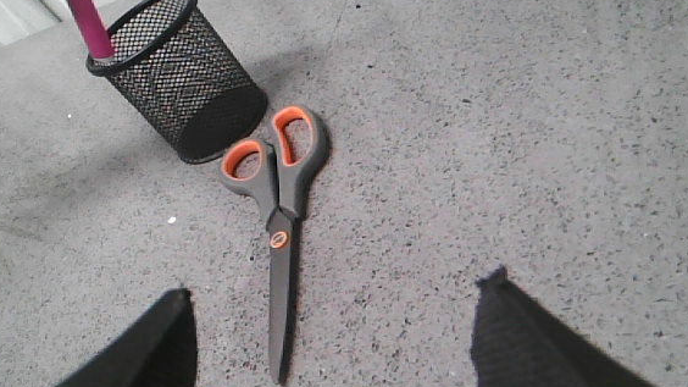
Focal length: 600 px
**How far is the bin located at (177, 70) from my fingertips?**
around 316 mm

